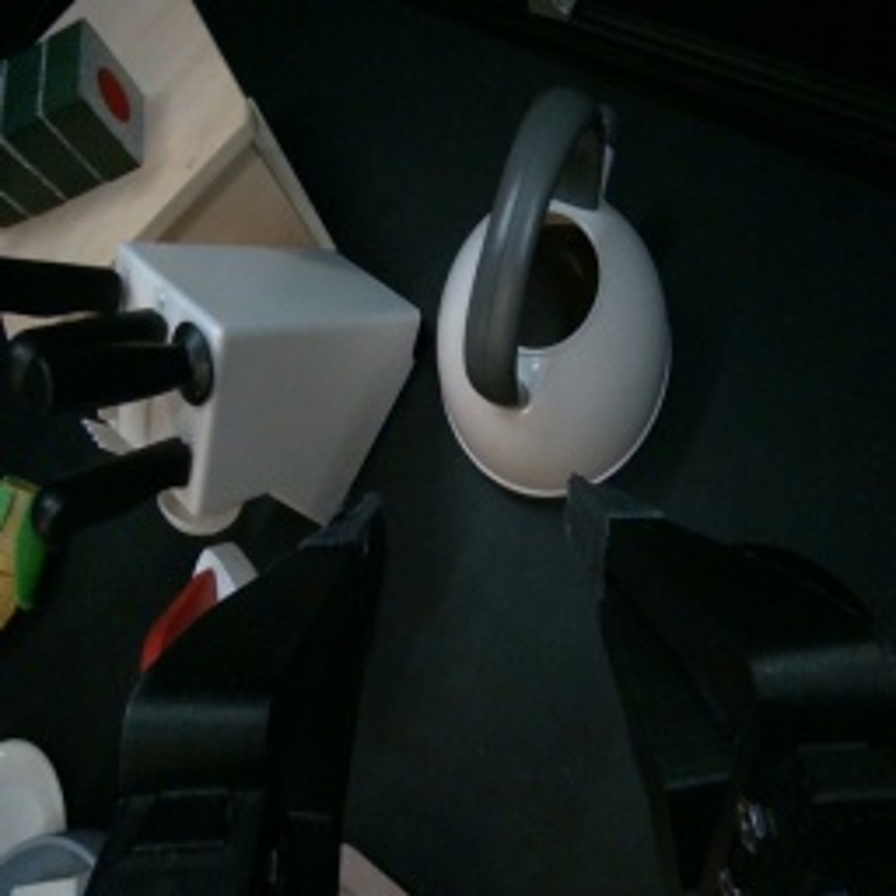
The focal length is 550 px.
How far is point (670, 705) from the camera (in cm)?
10.9
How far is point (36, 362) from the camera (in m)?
0.166
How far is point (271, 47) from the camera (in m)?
0.430
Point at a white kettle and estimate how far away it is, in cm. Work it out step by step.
Pixel: (554, 348)
Edge pixels: (442, 311), (656, 275)
Apparent span = sqrt((656 - 442)**2 + (311 - 275)**2) = 217 px
Physical span ~ 10.3 cm
Distance from the camera = focal length * physical span / apparent span = 550 * 10.3 / 217 = 26.1 cm
